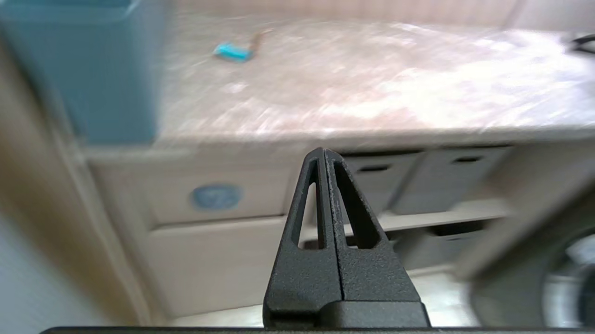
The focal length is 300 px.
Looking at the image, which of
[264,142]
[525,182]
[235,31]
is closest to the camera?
[264,142]

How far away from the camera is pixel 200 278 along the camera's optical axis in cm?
90.0

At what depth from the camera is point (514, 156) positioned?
97.1 centimetres

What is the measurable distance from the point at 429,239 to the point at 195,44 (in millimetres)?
945

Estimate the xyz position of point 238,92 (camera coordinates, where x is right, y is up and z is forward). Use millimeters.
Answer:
(-105, 143, 544)

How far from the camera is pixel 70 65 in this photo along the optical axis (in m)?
0.32

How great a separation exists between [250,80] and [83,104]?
291 mm

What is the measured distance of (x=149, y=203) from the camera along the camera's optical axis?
1.976 ft

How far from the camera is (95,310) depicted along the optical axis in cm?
70.5

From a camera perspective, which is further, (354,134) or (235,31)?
(235,31)

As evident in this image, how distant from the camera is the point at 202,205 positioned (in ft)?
2.13

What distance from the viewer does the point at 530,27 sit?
100.8cm

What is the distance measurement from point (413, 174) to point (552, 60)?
533 mm

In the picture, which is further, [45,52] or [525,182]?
[525,182]

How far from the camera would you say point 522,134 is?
23.28 inches

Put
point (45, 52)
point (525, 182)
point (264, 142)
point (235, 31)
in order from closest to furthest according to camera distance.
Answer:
point (45, 52), point (264, 142), point (235, 31), point (525, 182)

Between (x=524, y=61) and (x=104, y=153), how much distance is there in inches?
39.73

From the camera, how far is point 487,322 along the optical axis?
110.3 cm

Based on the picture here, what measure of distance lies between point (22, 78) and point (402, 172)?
69.7 centimetres

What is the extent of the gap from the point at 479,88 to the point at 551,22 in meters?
0.65

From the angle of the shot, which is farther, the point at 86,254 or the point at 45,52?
the point at 86,254

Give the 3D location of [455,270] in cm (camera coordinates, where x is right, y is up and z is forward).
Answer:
(67.7, -42.0, 127.3)

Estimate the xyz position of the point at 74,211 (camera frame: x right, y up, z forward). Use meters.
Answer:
(-0.379, -0.069, 0.510)
